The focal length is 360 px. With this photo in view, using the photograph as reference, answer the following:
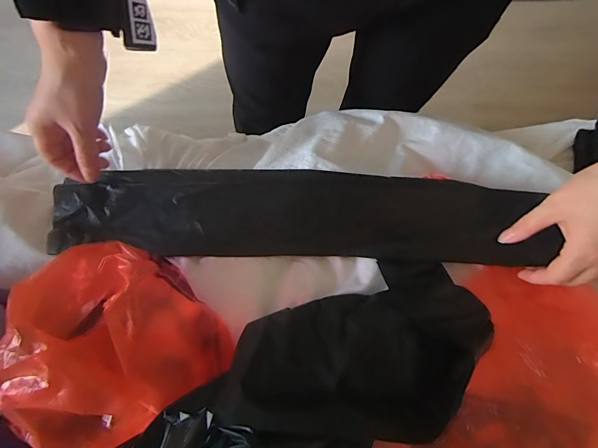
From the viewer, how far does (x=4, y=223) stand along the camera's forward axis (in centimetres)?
36.5

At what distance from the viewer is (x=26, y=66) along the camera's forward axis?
1290 mm

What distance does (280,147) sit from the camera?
41.7 centimetres

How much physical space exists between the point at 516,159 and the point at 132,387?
0.48 meters

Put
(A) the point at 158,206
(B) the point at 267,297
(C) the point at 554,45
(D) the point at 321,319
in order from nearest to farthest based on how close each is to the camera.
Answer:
1. (D) the point at 321,319
2. (B) the point at 267,297
3. (A) the point at 158,206
4. (C) the point at 554,45

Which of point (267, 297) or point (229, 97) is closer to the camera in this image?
point (267, 297)

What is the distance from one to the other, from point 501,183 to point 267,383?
14.68 inches

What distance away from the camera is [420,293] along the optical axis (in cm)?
33.0

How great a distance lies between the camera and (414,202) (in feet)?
1.23

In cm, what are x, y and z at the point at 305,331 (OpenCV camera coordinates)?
(0.5, 8.9, 29.7)

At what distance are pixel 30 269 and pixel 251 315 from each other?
0.809 ft

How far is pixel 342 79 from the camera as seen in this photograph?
1224mm

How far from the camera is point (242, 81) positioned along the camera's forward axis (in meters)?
0.59

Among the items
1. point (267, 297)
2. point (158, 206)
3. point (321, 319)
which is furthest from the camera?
point (158, 206)

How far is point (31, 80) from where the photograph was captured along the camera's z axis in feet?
4.22

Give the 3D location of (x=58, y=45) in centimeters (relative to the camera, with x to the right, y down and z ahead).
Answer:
(-19.5, -14.5, 29.1)

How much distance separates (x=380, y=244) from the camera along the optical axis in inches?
14.05

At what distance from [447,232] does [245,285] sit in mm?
211

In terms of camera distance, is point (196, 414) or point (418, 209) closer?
point (196, 414)

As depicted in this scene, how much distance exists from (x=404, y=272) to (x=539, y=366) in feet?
0.49

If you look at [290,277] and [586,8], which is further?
[586,8]

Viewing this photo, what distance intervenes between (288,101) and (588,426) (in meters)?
0.59

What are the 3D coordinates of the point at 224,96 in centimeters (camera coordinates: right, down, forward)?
(-24.8, -42.7, 120.1)
